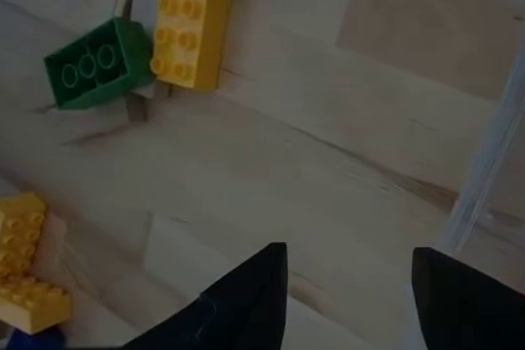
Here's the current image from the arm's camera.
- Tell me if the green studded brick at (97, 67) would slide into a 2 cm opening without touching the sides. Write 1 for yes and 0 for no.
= 0
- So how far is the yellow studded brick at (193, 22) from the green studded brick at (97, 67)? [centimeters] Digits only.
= 6.1
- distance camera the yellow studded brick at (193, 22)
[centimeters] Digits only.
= 22.2
